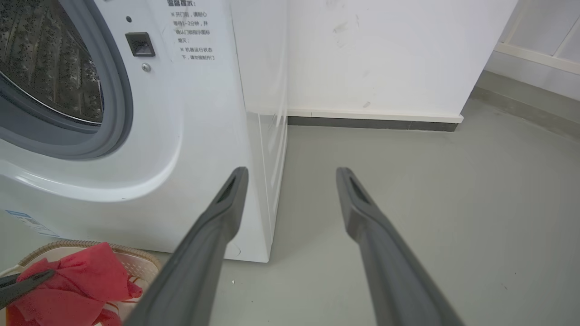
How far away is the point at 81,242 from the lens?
40.8 cm

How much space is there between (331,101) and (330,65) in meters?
0.136

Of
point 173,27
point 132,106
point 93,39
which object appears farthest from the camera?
point 132,106

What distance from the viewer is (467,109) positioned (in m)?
1.008

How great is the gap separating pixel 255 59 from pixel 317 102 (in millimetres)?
621

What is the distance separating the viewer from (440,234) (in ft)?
1.865

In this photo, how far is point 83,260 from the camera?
0.327 meters

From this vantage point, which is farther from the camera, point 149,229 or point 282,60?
point 282,60

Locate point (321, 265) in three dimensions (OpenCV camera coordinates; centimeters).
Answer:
(7.8, 25.0, 52.1)

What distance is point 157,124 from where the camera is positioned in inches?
10.99

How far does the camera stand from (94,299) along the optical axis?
1.090 feet

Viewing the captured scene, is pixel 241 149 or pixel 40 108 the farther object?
pixel 40 108

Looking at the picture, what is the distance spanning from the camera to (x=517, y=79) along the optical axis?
111.0cm

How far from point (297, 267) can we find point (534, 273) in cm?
55.7

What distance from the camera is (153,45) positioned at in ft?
0.695

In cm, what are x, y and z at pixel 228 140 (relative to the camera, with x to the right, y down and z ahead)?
(-7.1, -2.2, 26.0)

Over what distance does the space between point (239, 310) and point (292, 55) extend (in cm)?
74.0

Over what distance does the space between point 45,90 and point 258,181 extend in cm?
44.7

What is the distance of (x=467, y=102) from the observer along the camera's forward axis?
1056 mm

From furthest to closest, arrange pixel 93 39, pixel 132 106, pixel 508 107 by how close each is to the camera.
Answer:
pixel 508 107 → pixel 132 106 → pixel 93 39

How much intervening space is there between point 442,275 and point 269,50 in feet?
1.967

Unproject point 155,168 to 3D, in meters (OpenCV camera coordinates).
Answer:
(-0.201, 0.014, 0.335)

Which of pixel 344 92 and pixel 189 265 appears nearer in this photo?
pixel 189 265
